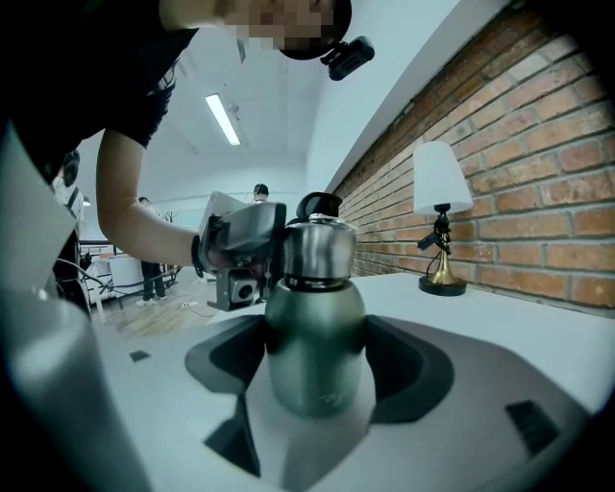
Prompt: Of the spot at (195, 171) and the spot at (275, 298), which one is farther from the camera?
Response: The spot at (195, 171) is deeper.

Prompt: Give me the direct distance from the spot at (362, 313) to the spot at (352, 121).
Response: I'd say 40.1 in.

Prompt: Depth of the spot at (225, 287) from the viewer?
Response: The depth is 5.5 in.

